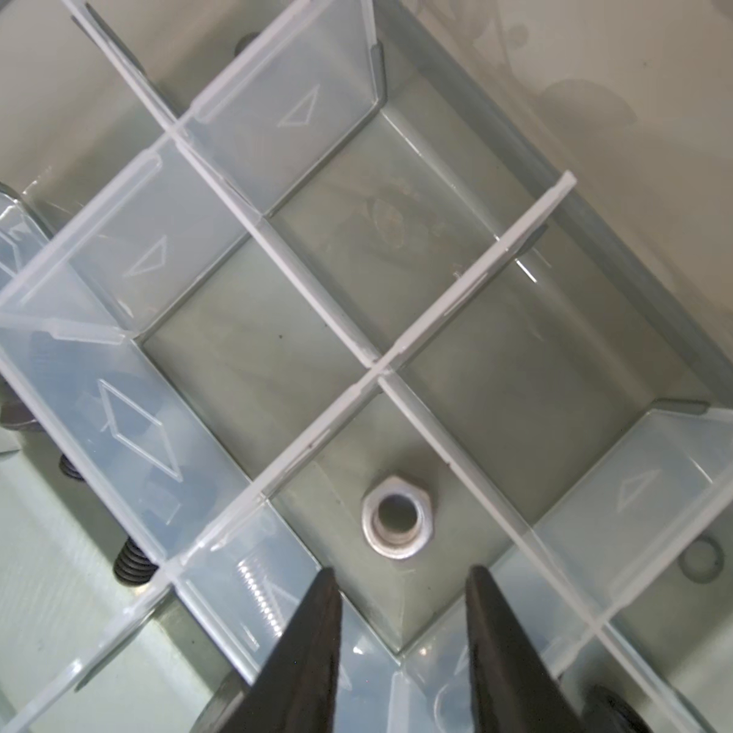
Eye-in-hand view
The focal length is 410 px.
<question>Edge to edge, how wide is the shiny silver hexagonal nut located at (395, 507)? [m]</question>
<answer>Around 0.025m across.</answer>
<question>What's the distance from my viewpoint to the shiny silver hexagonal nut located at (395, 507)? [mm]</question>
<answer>146mm, roughly.</answer>
